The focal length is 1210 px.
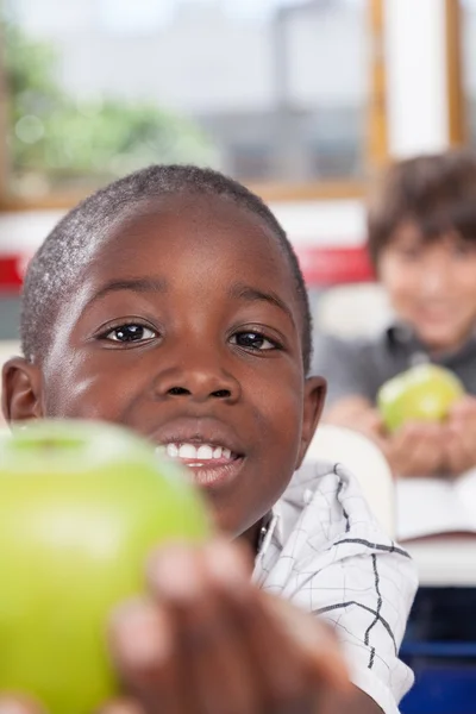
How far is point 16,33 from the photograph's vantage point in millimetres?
4527

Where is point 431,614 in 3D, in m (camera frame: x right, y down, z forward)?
(0.19, 0.26, 1.21)

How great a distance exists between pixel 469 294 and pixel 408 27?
201cm

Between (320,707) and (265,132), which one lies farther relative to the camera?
(265,132)

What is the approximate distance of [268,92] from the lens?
448cm

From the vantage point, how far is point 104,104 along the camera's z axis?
454cm

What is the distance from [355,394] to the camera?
7.73ft

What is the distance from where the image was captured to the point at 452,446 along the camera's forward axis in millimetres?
1881

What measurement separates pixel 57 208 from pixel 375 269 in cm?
204

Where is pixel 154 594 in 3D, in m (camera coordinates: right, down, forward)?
(-0.02, 0.07, 0.34)

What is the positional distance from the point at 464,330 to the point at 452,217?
0.27 meters

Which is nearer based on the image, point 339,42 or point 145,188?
point 145,188

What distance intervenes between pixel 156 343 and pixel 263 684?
46 centimetres

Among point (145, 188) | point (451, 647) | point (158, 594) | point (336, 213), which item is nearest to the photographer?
point (158, 594)

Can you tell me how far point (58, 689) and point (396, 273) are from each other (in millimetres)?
2220

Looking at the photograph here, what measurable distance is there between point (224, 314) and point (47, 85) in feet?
12.9

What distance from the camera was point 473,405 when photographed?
1.97m

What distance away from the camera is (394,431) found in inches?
78.5

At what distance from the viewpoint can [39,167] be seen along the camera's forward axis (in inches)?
177

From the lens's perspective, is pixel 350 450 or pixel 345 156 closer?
pixel 350 450

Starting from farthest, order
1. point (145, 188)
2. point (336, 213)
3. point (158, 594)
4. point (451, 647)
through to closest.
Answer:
point (336, 213)
point (451, 647)
point (145, 188)
point (158, 594)

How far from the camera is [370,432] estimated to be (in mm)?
1938

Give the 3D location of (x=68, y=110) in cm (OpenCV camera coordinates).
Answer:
(-64, -93, 454)
